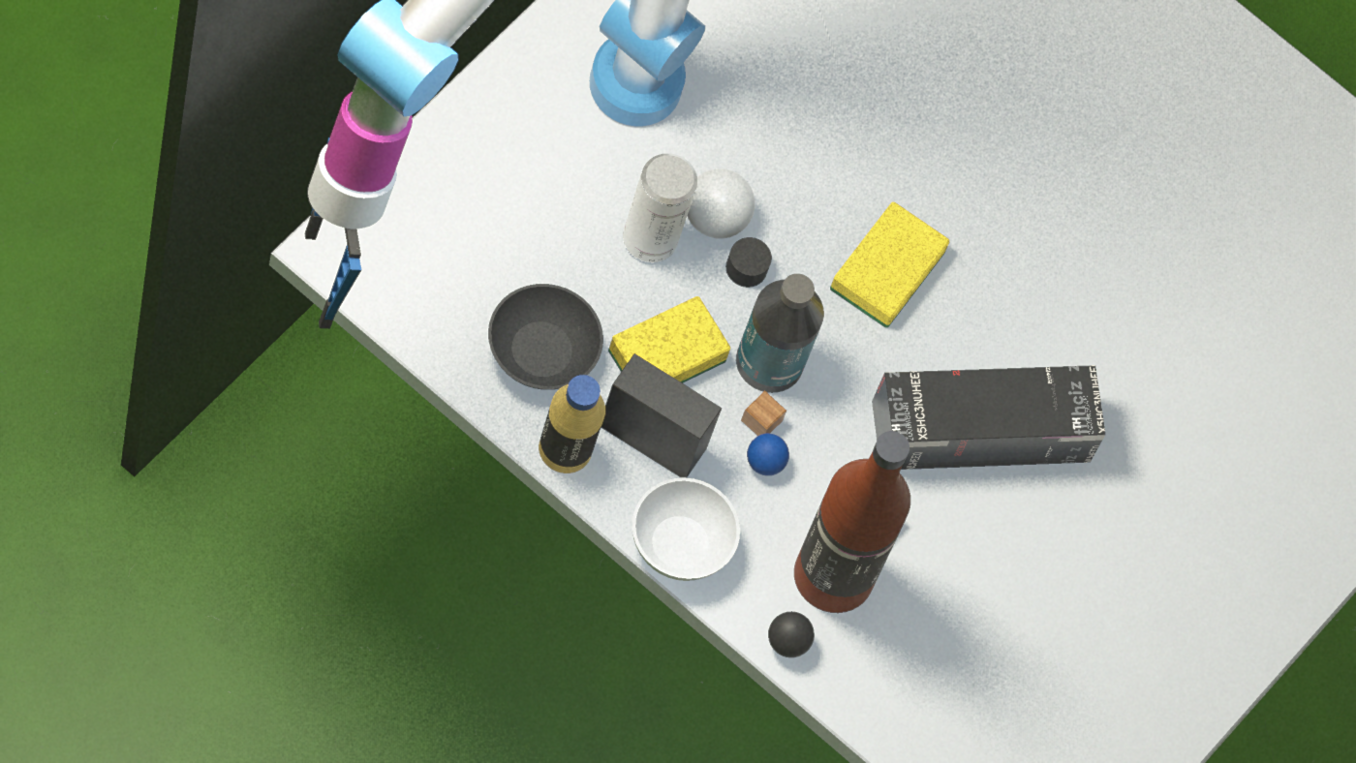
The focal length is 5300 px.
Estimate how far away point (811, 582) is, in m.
4.867
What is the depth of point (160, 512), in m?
5.612
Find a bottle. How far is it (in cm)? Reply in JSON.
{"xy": [855, 528], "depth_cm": 473.0}
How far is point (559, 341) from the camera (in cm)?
497.0
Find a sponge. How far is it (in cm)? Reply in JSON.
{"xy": [674, 342], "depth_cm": 495.6}
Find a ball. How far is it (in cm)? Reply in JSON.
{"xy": [722, 203], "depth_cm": 498.8}
